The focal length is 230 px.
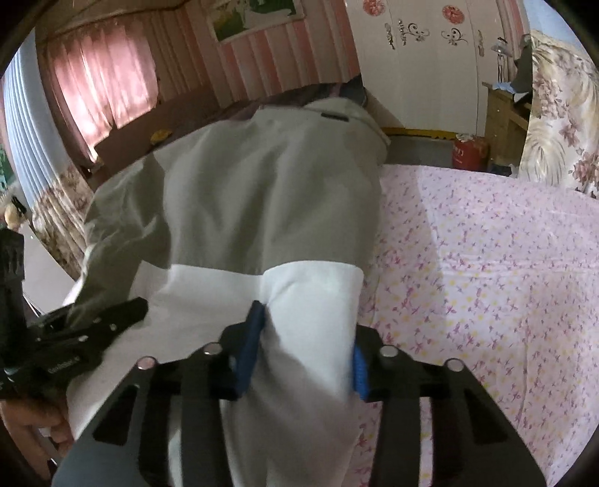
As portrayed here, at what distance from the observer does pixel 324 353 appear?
0.300 ft

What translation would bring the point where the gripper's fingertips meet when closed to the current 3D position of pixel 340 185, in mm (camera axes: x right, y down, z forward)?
(25, -77, 23)

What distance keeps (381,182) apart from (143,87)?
10.547ft

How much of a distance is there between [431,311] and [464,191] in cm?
16.9

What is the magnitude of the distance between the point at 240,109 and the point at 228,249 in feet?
8.748

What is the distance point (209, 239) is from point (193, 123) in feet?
9.605

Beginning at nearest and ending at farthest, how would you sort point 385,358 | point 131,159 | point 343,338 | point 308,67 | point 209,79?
point 385,358 < point 343,338 < point 131,159 < point 308,67 < point 209,79

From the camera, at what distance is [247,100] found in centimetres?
280.2

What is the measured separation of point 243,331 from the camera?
0.296 ft

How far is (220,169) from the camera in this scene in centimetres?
18.0

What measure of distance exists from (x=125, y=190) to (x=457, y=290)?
1.024 feet

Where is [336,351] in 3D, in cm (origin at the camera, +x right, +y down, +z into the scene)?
(1.5, 4.5, 9.1)

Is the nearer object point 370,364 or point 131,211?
point 370,364

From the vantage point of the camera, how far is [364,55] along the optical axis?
5.402ft

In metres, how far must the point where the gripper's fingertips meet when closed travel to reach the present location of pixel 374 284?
0.068

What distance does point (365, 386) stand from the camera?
0.216ft

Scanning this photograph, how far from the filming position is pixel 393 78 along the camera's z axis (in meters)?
1.730

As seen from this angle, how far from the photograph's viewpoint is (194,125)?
7.379 feet

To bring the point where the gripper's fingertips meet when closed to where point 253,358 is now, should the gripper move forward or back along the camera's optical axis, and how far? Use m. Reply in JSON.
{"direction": "back", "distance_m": 0.044}

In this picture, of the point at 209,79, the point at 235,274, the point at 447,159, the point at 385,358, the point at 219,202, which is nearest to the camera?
the point at 385,358

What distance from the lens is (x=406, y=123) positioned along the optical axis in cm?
202.9

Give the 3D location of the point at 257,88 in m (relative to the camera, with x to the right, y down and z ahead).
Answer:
(-0.653, -2.299, 2.801)

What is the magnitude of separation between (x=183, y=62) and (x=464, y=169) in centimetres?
389.0

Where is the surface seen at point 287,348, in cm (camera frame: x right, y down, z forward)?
(-0.6, 4.7, 9.8)

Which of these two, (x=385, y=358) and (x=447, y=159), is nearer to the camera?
(x=385, y=358)

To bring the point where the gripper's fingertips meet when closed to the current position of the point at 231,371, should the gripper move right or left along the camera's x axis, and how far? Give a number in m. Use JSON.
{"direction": "left", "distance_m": 0.026}

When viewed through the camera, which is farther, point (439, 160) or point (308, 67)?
point (308, 67)
